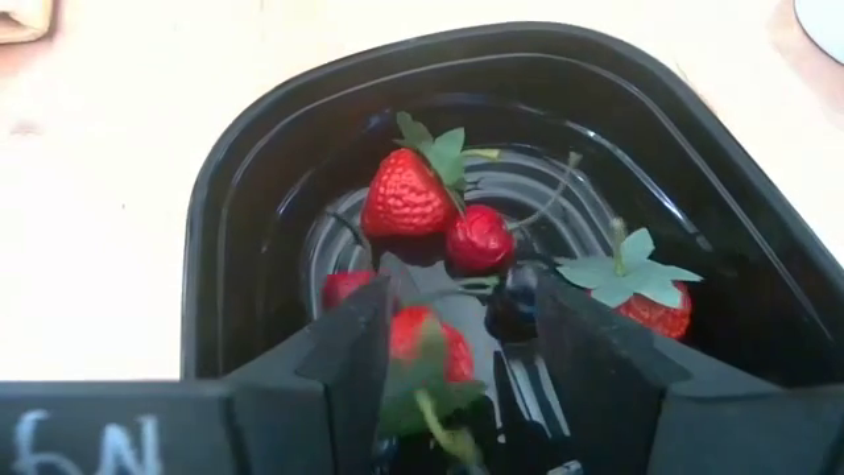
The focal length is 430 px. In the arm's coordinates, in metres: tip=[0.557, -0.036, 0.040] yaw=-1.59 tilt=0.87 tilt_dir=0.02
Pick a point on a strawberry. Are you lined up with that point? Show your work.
Strawberry: pixel (426, 350)
Where the gripper would land if lowered vertically: (458, 341)
Offset right in the image ≈ -0.010 m
Offset up in the image ≈ -0.004 m
Image right, in the arm's axes = (cos(yaw), sin(yaw)) = (cos(-1.59), sin(-1.59)) = (-0.019, -1.000)
Image up, in the arm's axes = (-sin(yaw), cos(yaw)) = (1.000, -0.019)
Move = offset right × image right + offset up × image up = -0.010 × (-0.019, -1.000) + (-0.004) × (1.000, -0.019) = (-0.004, 0.010) m
Target = tip + move = (0.557, -0.036) + (-0.004, 0.010) = (0.553, -0.026) m
Distance to move = √((-0.004)² + 0.010²) = 0.011 m
Lined up (within 0.02 m)? 0.011 < 0.02, so yes
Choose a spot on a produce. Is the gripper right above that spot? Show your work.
Produce: pixel (402, 197)
Where the gripper would land if lowered vertically: (458, 341)
Offset right in the image ≈ -0.018 m
Offset up in the image ≈ 0.045 m
Image right, in the arm's axes = (cos(yaw), sin(yaw)) = (cos(-1.59), sin(-1.59)) = (-0.019, -1.000)
Image up, in the arm's axes = (-sin(yaw), cos(yaw)) = (1.000, -0.019)
Move = offset right × image right + offset up × image up = -0.018 × (-0.019, -1.000) + 0.045 × (1.000, -0.019) = (0.045, 0.017) m
Target = tip + move = (0.557, -0.036) + (0.045, 0.017) = (0.602, -0.019) m
Distance to move = √(0.045² + 0.017²) = 0.048 m
Lined up (within 0.02 m)? 0.048 ≥ 0.02, so no
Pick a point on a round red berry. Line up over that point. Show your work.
Round red berry: pixel (478, 242)
Where the gripper would land if lowered vertically: (458, 341)
Offset right in the image ≈ 0.007 m
Offset up in the image ≈ 0.031 m
Image right, in the arm's axes = (cos(yaw), sin(yaw)) = (cos(-1.59), sin(-1.59)) = (-0.019, -1.000)
Image up, in the arm's axes = (-sin(yaw), cos(yaw)) = (1.000, -0.019)
Move = offset right × image right + offset up × image up = 0.007 × (-0.019, -1.000) + 0.031 × (1.000, -0.019) = (0.031, -0.008) m
Target = tip + move = (0.557, -0.036) + (0.031, -0.008) = (0.588, -0.044) m
Distance to move = √(0.031² + (-0.008)²) = 0.032 m
Lined up already (within 0.02 m)? 0.032 ≥ 0.02, so no
